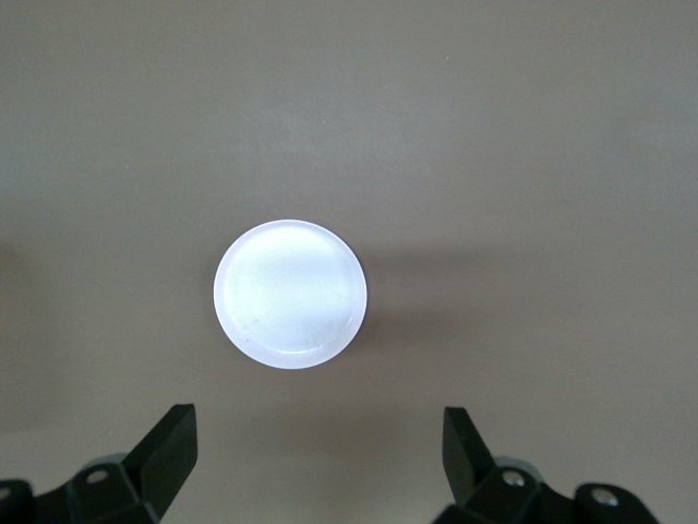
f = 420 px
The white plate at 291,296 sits 526 millimetres from the camera.
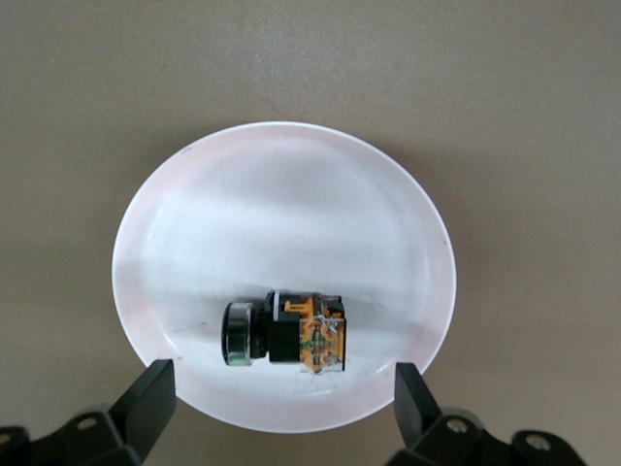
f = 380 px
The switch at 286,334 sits 198 millimetres from the camera.
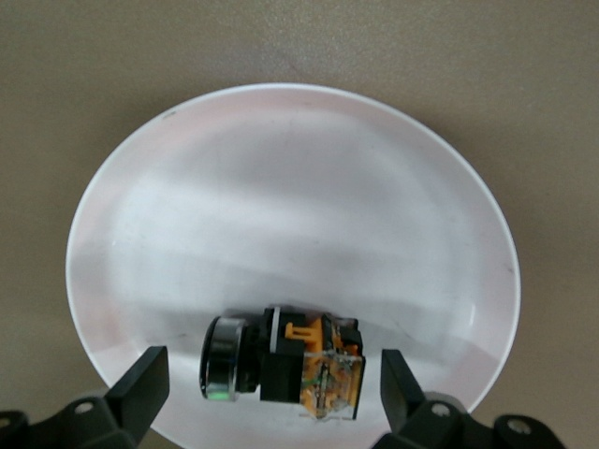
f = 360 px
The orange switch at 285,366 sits 145 millimetres from the camera.
